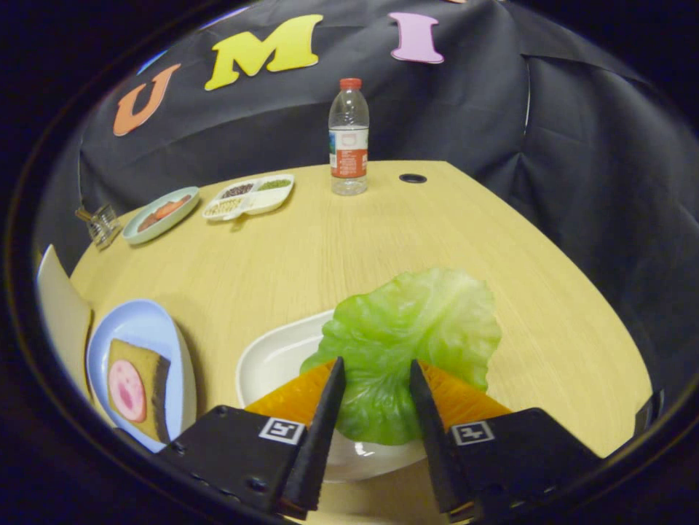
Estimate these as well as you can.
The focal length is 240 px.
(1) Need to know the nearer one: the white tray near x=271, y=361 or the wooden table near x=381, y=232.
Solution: the white tray
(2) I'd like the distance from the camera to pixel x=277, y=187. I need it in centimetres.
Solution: 41.7 cm
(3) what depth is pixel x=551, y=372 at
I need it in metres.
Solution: 0.113 m
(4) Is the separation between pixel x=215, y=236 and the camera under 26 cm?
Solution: no
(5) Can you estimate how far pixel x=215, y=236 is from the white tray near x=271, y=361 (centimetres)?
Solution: 27.0 cm
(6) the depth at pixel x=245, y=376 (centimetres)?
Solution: 14.4 cm
